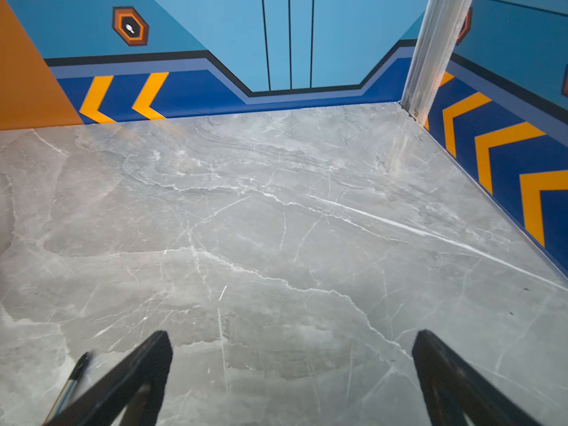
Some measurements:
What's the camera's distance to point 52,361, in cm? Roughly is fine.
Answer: 17 centimeters
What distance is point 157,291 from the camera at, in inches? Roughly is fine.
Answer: 8 inches
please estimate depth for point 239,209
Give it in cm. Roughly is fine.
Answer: 26 centimeters
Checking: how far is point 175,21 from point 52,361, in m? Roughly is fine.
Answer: 0.39 meters
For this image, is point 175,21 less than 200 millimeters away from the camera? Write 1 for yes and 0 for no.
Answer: 0
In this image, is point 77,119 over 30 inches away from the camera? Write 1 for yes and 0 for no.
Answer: 0
